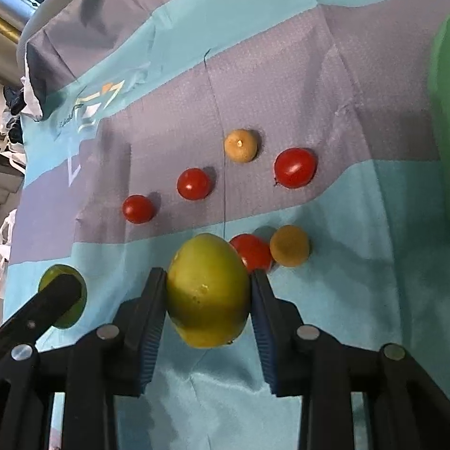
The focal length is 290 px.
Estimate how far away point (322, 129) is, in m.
0.19
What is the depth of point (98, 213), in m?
0.30
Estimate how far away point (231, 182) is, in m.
0.24
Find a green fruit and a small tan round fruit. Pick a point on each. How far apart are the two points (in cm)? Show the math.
Green fruit: pixel (207, 278), depth ≈ 10.5 cm
Small tan round fruit: pixel (289, 244), depth ≈ 17.1 cm
Gap across the image ≈ 4.9 cm
Depth gap = 17.1 - 10.5 = 6.6 cm
Total distance = √(gap across the image² + depth gap²) = √(4.9² + 6.6²) = 8.2 cm
